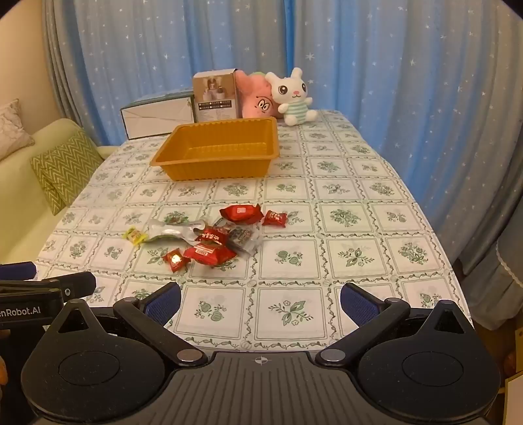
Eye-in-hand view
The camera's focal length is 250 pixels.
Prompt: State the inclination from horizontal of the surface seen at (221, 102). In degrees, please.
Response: 89°

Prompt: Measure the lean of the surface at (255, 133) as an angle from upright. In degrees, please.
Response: 9°

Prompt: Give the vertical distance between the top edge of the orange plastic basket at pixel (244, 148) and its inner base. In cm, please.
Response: 6 cm

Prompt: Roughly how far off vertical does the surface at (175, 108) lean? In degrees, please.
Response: 3°

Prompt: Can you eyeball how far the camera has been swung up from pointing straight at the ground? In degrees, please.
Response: 49°

